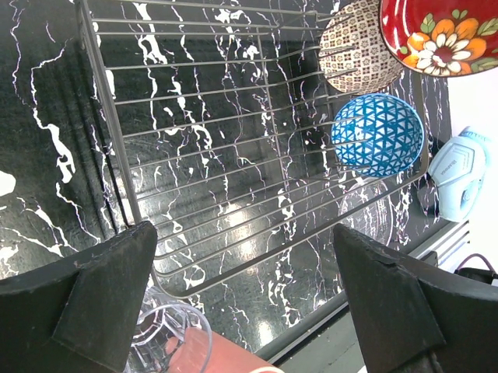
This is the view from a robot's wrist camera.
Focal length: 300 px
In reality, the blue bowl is 12 centimeters wide.
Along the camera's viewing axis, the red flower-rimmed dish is 31 centimeters out.
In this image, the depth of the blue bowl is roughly 39 centimeters.
